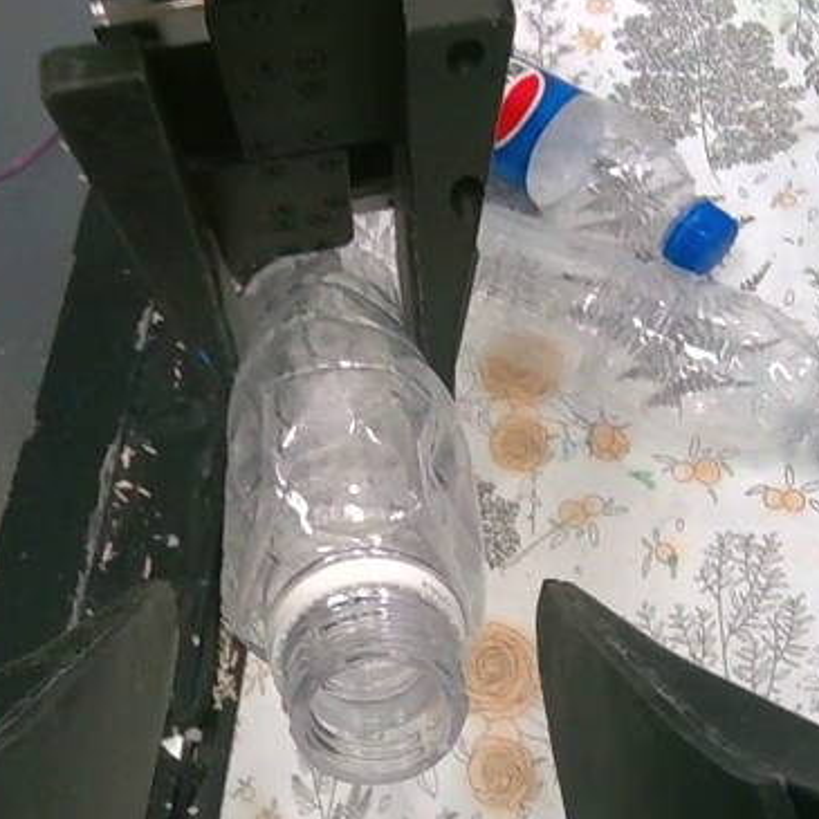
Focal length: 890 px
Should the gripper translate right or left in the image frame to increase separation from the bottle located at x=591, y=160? left
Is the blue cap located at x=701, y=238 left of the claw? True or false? False.
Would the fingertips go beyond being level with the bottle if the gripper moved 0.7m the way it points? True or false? True.
